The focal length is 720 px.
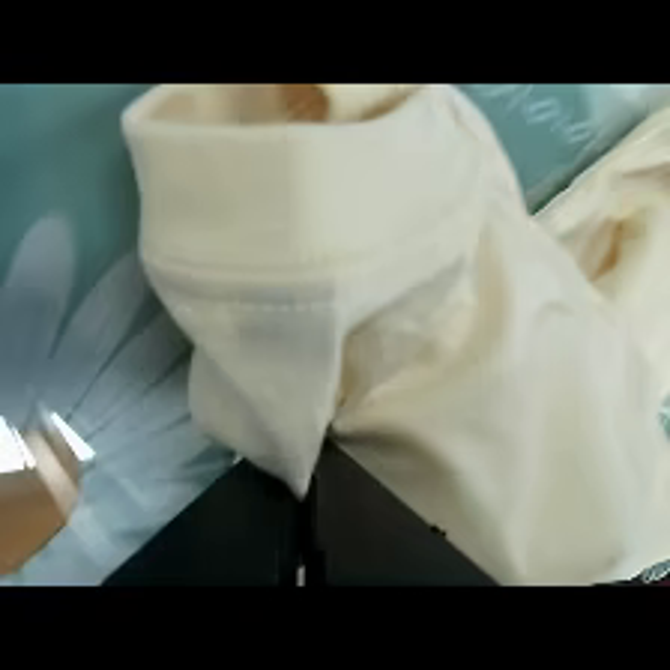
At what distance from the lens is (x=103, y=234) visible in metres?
0.14

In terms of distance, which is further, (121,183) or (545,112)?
(545,112)

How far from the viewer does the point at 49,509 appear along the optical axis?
6.48 inches

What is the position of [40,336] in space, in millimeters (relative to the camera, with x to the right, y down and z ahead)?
(-55, -2, 144)

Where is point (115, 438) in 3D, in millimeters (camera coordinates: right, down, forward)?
(-47, 22, 170)

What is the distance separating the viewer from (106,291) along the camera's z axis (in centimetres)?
15.0

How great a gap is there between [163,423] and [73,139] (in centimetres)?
7.5

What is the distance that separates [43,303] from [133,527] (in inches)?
2.87

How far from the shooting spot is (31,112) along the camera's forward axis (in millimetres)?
125

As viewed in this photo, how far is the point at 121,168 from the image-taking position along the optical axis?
5.54 inches

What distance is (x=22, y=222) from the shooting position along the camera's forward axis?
0.432ft

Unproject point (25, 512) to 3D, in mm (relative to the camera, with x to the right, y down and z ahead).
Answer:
(-64, 37, 160)

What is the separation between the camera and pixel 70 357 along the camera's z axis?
15.1cm

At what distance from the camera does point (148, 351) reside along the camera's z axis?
16.6cm

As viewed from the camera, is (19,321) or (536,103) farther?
(536,103)

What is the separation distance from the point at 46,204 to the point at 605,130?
232 mm

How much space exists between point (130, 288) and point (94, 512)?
2.31 inches

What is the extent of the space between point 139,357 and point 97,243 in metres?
0.03

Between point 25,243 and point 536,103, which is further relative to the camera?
point 536,103

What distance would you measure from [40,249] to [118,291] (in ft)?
0.07

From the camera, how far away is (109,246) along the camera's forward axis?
0.15 m
